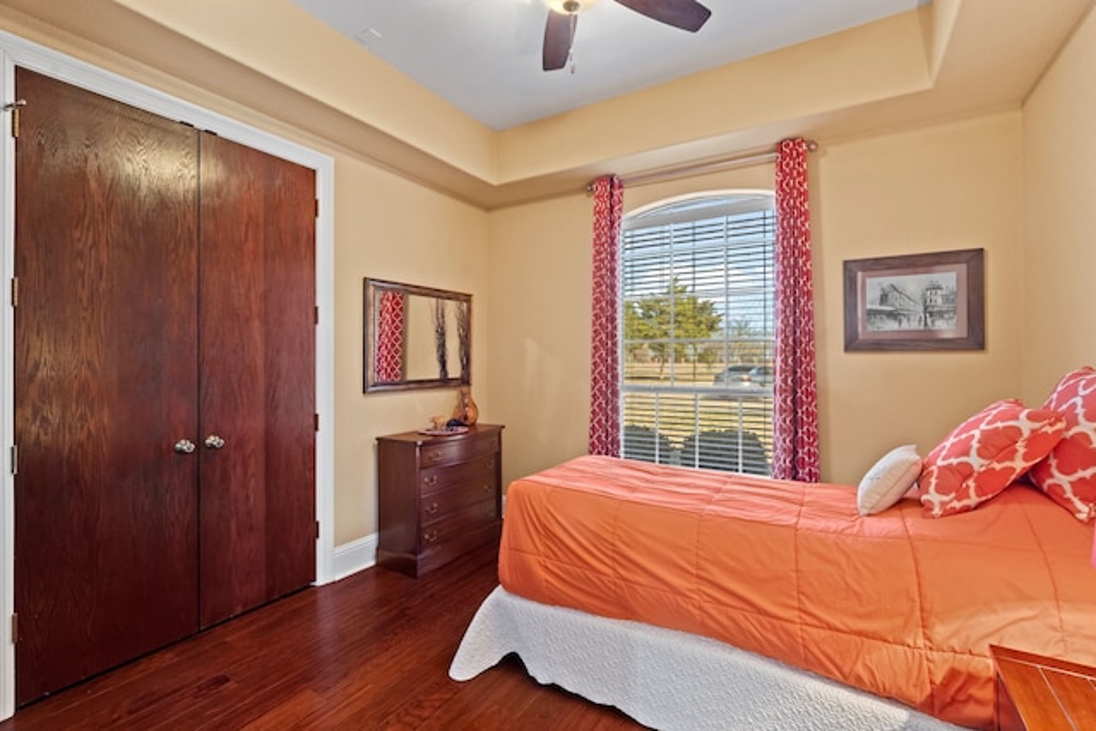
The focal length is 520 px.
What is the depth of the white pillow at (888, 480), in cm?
191.9
